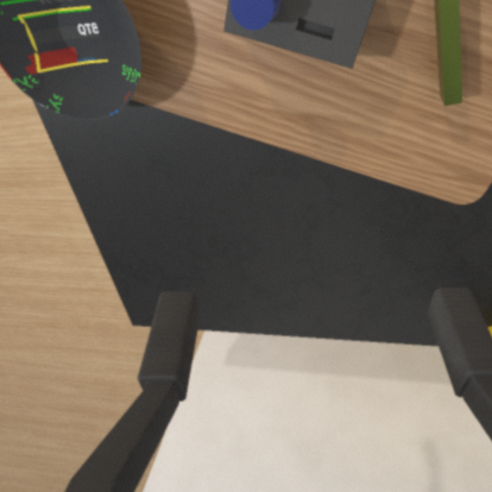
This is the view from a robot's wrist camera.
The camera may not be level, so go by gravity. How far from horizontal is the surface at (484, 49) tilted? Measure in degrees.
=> 0
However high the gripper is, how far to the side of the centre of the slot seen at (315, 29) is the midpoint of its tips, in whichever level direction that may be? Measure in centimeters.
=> 5
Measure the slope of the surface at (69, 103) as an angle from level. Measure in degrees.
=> 51
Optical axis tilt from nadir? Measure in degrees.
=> 42
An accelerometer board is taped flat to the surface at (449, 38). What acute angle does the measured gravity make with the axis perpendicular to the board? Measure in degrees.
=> 0
